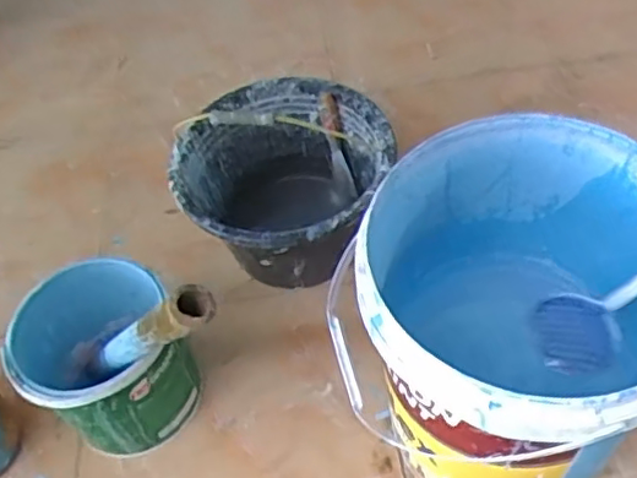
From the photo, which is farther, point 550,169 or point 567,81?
point 567,81

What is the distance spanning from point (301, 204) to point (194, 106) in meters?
0.355

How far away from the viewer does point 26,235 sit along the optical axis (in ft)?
3.932

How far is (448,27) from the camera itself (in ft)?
4.535

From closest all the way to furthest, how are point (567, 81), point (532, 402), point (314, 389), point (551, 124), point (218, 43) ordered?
point (532, 402) → point (551, 124) → point (314, 389) → point (567, 81) → point (218, 43)

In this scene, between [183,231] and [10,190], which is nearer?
[183,231]

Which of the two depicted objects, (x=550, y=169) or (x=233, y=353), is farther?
(x=233, y=353)

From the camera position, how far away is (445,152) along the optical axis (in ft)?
2.326

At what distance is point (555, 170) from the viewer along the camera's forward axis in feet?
2.413

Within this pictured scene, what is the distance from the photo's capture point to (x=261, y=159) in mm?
1080

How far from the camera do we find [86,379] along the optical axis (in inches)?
38.34

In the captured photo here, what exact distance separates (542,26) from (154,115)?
0.790 metres

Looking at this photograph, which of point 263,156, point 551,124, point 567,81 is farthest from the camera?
point 567,81

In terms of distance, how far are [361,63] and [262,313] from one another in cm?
56.1

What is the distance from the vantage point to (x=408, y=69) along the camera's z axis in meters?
1.348

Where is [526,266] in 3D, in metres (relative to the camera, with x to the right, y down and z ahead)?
(0.250, 0.033, 0.846)

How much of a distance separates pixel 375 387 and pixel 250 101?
0.449m

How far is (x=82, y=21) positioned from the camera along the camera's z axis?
1486 mm

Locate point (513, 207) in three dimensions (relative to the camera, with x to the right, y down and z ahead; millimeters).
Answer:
(220, -35, 791)

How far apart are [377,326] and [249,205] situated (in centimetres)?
52.7

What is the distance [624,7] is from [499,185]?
92.0 centimetres

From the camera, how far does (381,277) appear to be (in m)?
0.771

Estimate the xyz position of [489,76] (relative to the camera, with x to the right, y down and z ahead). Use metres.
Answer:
(0.312, -0.296, 1.286)
